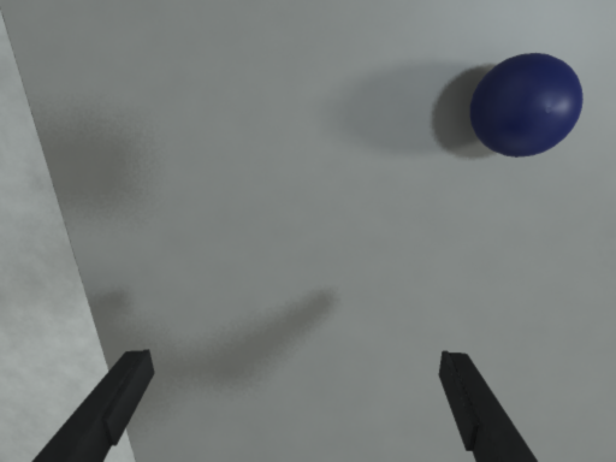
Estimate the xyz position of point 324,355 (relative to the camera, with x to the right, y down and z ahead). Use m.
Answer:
(0.009, 0.071, 0.231)

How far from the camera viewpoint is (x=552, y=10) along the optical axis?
0.549 feet

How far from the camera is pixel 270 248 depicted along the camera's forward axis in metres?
0.21

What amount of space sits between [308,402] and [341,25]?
204 millimetres

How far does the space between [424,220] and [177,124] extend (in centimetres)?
12.8

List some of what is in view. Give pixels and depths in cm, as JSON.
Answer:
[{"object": "ball", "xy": [526, 105], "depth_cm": 14.4}]

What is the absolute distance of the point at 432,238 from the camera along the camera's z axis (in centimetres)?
20.4

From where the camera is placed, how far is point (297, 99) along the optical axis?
0.604 feet

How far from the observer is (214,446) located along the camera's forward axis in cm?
25.9

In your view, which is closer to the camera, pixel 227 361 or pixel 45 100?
pixel 45 100

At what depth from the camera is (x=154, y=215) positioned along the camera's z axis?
207 mm

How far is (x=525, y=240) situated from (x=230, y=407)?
193mm

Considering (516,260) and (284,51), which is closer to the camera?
(284,51)

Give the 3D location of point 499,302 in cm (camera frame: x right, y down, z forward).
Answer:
(10.2, 3.8, 21.4)

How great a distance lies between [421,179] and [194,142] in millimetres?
111

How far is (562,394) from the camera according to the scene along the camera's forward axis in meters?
0.23

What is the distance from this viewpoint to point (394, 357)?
229 mm
